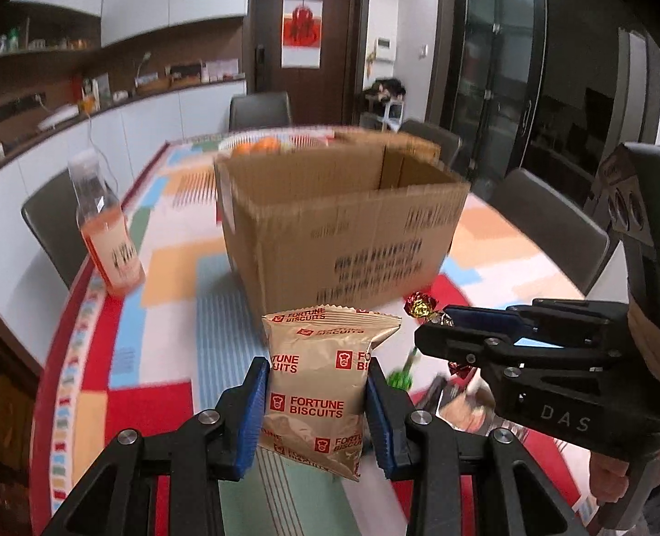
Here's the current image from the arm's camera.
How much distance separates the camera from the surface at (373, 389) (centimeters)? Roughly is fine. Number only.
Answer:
10
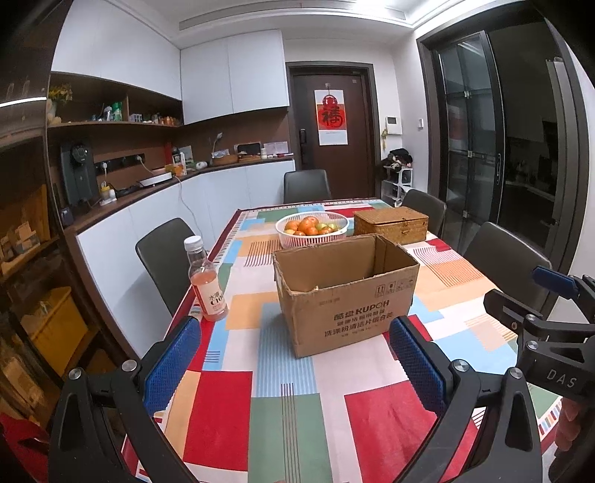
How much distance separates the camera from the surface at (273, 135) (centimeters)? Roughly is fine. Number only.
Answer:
214
